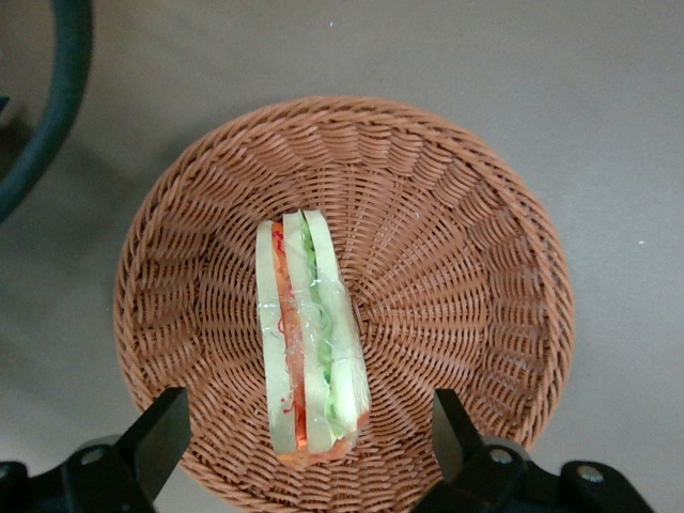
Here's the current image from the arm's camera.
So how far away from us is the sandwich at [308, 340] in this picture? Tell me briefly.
8.9 inches or so.
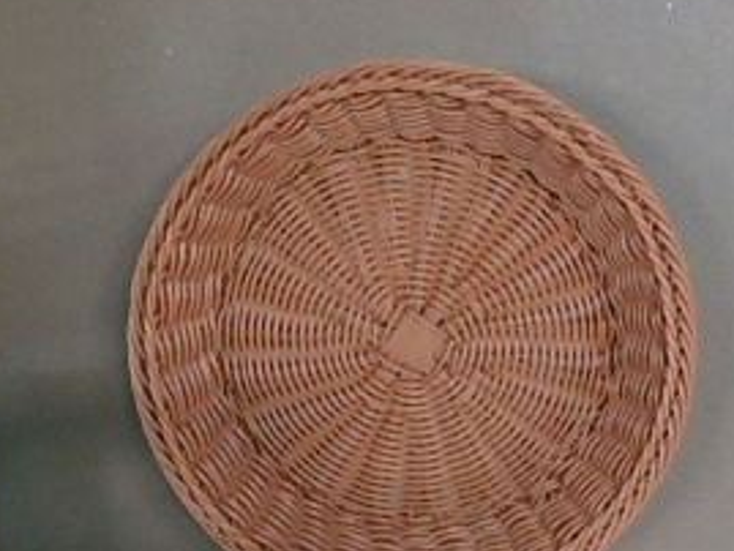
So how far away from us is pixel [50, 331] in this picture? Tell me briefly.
24.4 inches or so.
